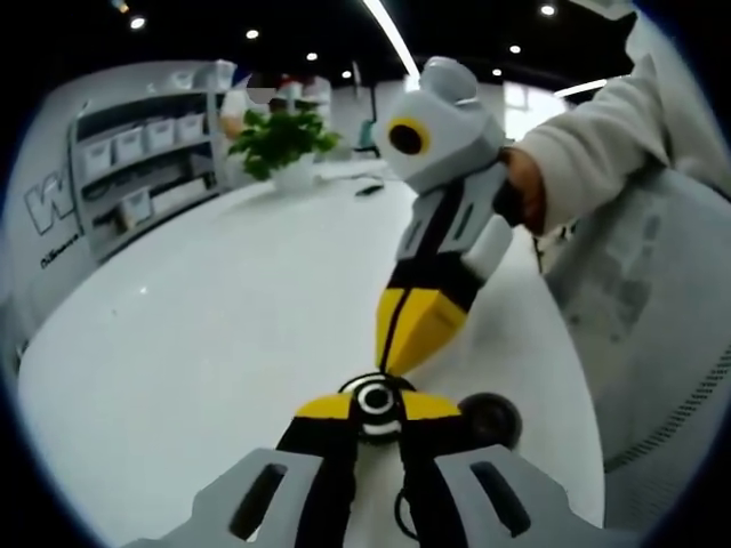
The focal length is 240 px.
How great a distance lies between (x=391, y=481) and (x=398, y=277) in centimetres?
11.9

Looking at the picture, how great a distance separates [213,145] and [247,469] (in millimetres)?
2540

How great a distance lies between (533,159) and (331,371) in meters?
0.218

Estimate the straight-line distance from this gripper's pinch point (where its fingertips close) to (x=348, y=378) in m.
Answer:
0.043

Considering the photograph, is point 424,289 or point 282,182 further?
point 282,182

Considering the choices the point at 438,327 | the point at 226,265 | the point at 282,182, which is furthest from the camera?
the point at 282,182

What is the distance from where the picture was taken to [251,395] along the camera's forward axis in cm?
14.0

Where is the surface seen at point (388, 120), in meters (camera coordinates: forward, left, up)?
(0.124, -0.010, 0.097)

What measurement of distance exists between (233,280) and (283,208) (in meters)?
0.345

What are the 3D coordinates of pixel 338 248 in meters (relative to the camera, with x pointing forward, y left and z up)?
(0.329, 0.046, 0.044)

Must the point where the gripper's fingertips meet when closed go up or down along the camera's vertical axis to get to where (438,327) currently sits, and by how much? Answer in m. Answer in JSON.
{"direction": "up", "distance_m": 0.036}

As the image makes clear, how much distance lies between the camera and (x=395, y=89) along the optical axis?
12.570ft

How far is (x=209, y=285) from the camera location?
10.52 inches

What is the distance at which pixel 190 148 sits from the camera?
176.0 centimetres

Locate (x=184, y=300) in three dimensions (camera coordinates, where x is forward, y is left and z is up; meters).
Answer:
(0.241, 0.238, -0.026)

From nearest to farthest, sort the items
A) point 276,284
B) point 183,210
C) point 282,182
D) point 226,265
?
point 276,284 < point 226,265 < point 282,182 < point 183,210

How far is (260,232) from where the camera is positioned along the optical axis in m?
0.420

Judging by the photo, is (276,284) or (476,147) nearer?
(476,147)

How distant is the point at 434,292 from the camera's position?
11.1cm

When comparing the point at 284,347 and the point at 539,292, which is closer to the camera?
the point at 284,347

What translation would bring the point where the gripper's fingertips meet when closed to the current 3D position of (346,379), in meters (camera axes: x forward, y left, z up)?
(0.037, 0.021, -0.008)

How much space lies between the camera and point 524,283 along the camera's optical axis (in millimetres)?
233

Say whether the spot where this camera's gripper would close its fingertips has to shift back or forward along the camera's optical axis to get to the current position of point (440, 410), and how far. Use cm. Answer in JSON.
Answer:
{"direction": "back", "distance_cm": 2.7}

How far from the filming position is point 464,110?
0.359ft

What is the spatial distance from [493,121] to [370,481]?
22.1cm

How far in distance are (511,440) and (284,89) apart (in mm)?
3878

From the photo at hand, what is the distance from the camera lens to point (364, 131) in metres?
1.791
